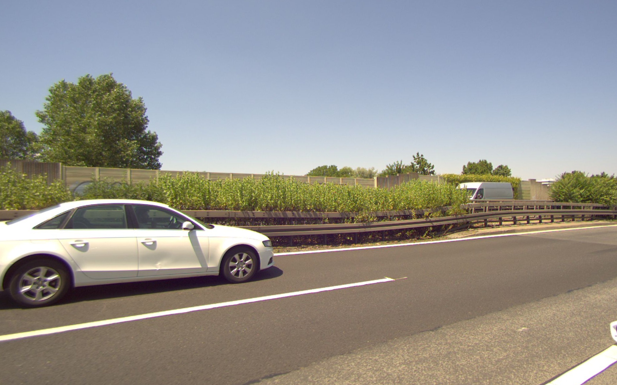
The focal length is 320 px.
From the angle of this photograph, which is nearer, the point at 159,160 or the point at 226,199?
the point at 226,199

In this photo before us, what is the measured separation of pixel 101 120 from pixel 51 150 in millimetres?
4930

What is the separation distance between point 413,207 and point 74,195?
11.2 m

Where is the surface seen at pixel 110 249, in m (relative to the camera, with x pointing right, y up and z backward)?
(-2.98, -0.83, -4.92)

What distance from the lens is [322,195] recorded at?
11154 mm

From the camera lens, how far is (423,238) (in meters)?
12.2

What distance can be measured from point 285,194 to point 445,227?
26.0 ft

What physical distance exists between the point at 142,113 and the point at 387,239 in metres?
31.9

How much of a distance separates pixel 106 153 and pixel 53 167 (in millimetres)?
9399

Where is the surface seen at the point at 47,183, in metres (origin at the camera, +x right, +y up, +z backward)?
(-5.99, 0.19, -7.53)

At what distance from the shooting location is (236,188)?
9706 millimetres

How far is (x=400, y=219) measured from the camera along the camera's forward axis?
12.5 m

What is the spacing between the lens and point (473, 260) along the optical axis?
7.80 meters

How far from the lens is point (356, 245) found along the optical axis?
1016 centimetres

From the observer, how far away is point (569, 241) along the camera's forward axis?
11.2 metres

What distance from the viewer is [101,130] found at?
109 ft

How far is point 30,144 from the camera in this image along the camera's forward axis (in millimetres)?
35108

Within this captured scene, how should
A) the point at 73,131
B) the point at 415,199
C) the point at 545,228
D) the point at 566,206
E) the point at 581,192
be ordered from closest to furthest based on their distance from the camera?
the point at 415,199 → the point at 545,228 → the point at 566,206 → the point at 581,192 → the point at 73,131

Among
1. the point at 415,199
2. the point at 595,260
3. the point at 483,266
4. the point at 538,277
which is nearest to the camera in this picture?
the point at 538,277

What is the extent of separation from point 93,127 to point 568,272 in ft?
111

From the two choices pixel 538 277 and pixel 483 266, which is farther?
pixel 483 266

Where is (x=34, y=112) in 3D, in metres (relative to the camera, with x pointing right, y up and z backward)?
(-24.76, 6.97, -29.73)

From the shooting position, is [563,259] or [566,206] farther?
[566,206]
